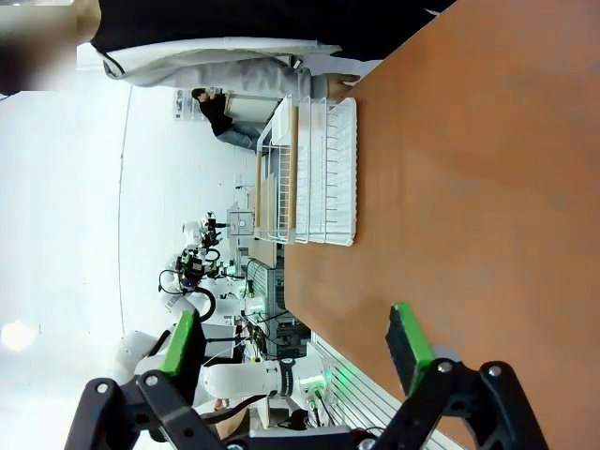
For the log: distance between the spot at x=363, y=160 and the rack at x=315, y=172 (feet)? That's roughly 0.3 feet.
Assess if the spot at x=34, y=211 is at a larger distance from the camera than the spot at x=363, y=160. Yes.
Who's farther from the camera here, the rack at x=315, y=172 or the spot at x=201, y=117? The spot at x=201, y=117, by depth.
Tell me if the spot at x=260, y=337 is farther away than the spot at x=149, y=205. No.
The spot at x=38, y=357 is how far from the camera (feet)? 12.4 feet from the camera.
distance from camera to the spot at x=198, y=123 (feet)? Roughly 16.3 feet from the viewpoint.
